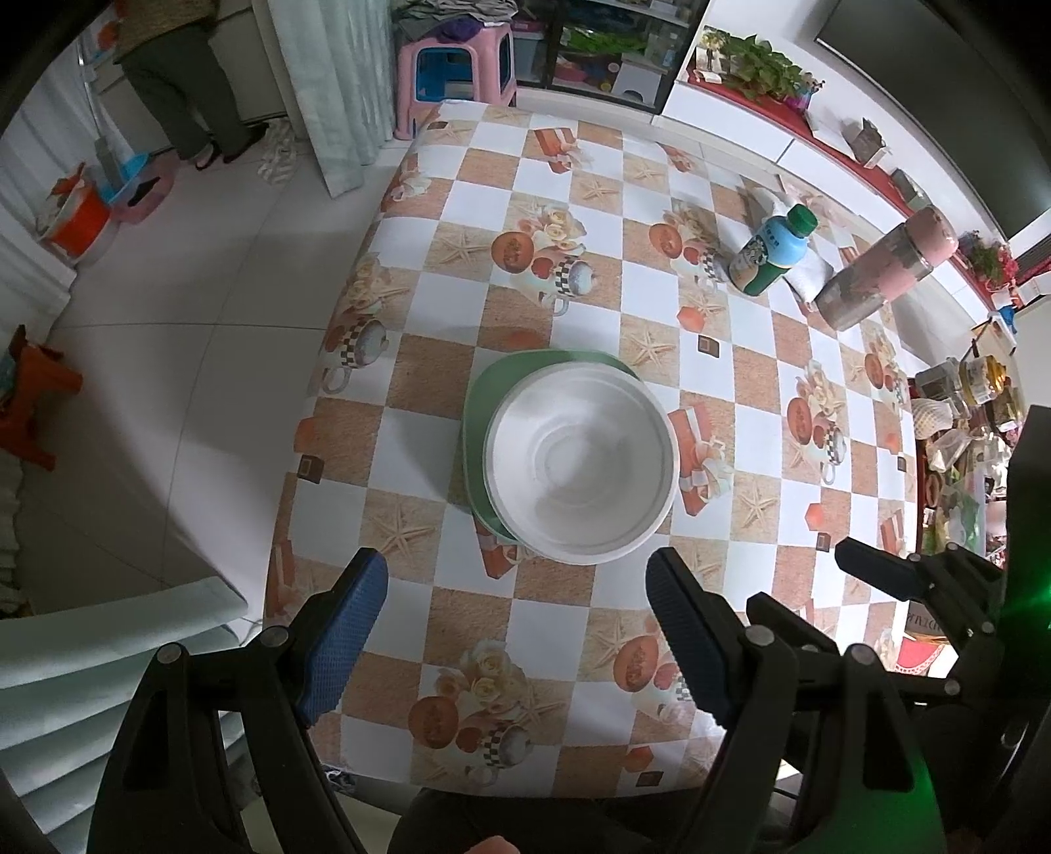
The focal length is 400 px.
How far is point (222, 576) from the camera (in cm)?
75.2
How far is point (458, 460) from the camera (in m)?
0.31
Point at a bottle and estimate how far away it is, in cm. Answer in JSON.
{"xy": [769, 253], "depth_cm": 30.4}
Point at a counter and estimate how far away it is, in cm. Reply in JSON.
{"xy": [657, 198], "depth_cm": 38.7}
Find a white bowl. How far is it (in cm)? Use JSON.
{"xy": [582, 460], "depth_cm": 29.3}
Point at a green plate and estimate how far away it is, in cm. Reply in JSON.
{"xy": [480, 421], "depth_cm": 27.5}
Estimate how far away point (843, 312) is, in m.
0.35
